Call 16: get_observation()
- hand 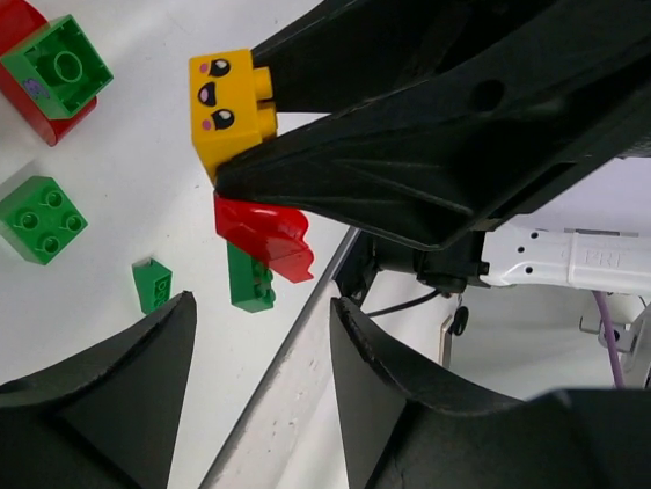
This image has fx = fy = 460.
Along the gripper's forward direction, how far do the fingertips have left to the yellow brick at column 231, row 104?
32 millimeters
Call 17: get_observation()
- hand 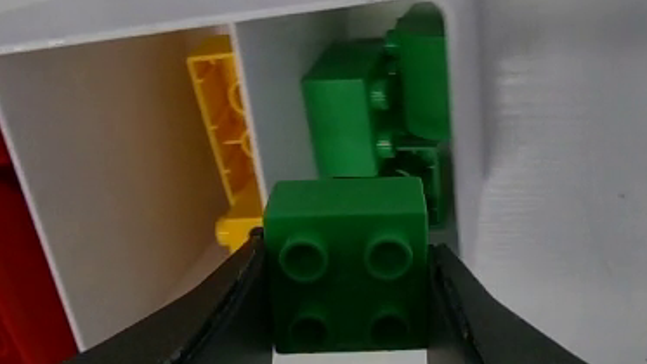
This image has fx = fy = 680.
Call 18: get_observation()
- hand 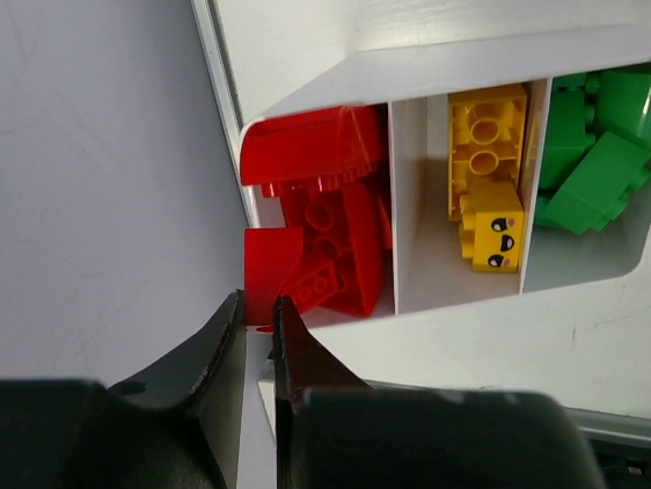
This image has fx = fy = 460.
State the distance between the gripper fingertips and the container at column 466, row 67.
119 millimeters
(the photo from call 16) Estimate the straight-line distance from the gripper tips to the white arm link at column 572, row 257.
397 millimeters
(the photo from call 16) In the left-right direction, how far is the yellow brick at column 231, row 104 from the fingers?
left: 8 millimeters
